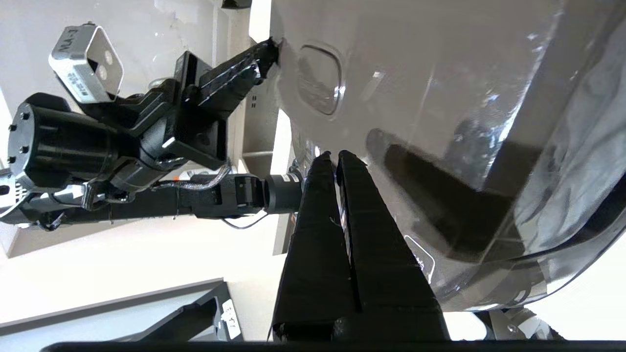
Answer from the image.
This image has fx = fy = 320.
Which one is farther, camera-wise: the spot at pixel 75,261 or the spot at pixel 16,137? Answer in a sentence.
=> The spot at pixel 75,261 is deeper.
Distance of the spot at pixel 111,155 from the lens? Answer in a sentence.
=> I'd say 294 millimetres.
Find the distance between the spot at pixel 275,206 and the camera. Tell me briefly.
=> About 608 millimetres.
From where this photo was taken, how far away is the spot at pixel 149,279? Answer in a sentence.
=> It's 970 millimetres away.
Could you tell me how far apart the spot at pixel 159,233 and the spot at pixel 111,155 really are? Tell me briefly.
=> Best guess: 886 millimetres.
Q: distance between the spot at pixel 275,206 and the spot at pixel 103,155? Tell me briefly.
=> Somewhere around 348 millimetres.
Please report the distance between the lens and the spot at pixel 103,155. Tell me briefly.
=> 290 millimetres or so.
